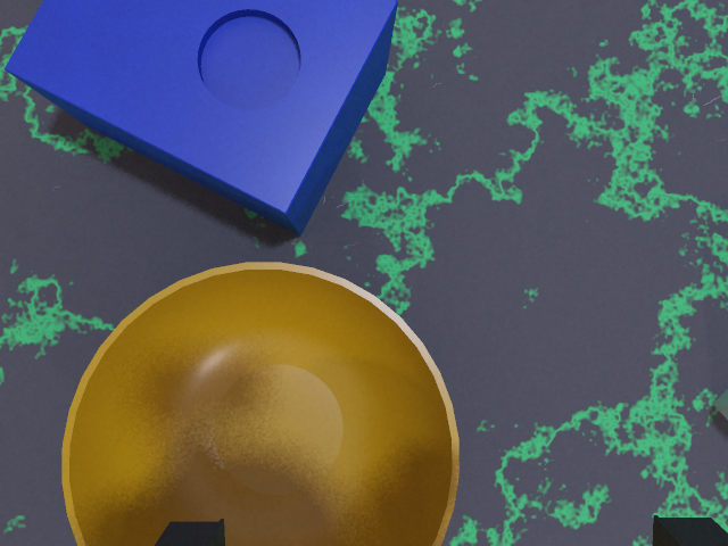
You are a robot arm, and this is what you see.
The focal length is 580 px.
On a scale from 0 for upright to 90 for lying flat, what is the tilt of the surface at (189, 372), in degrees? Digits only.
49
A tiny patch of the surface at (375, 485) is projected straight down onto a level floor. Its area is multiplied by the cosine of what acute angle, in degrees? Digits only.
45
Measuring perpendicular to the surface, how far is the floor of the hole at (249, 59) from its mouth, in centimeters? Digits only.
0.6
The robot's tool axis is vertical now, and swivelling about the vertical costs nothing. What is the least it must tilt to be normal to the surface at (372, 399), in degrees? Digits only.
39
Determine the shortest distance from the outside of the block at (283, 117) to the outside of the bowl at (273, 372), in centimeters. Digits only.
1.8
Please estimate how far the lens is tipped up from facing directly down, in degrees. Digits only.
4
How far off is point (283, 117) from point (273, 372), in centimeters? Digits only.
12.9
